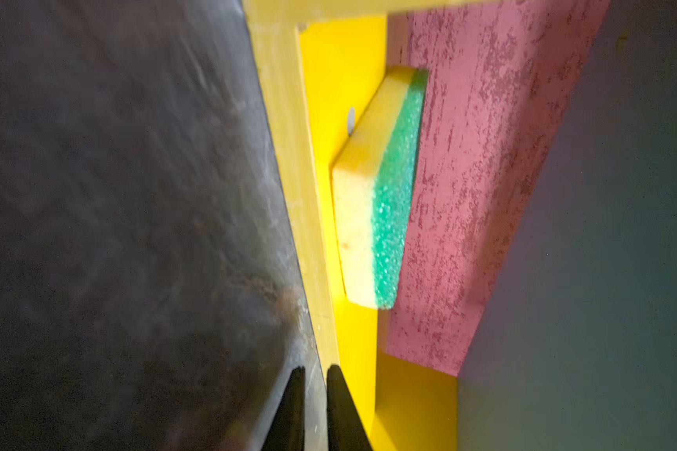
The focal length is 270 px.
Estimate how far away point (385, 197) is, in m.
0.085
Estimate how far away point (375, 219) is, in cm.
8.9
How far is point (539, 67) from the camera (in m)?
0.312
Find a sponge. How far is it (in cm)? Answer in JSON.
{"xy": [376, 164], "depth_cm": 8.5}
